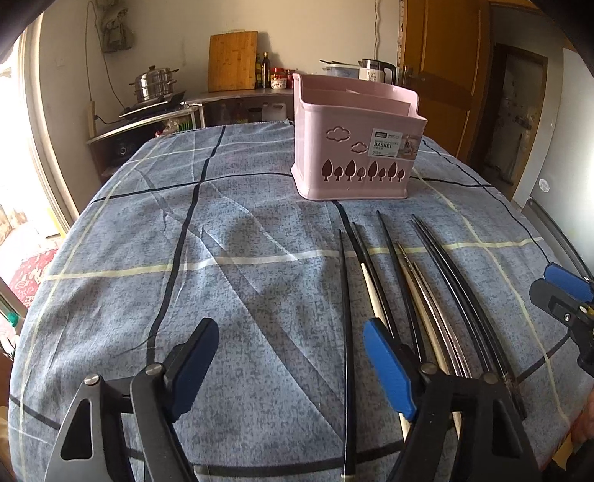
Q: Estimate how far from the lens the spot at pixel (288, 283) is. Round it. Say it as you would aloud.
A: Eighteen centimetres
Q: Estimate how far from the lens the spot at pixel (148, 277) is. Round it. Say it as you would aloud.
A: Seventeen centimetres
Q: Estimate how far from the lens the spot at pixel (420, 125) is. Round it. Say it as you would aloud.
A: Twenty-two centimetres
